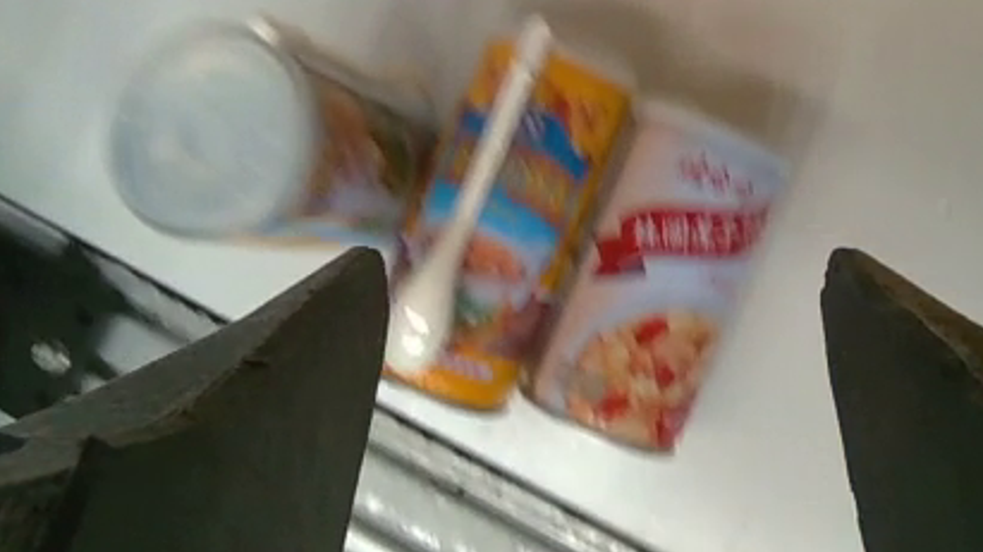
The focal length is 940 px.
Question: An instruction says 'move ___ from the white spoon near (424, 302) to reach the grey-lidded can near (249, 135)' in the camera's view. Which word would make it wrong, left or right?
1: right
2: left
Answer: 1

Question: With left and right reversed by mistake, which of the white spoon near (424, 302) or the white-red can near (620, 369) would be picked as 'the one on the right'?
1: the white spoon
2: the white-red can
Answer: 1

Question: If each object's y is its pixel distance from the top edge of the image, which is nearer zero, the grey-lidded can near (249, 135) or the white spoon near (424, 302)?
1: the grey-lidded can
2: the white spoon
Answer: 1

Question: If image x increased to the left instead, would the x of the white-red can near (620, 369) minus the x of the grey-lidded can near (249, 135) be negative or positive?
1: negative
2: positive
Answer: 1

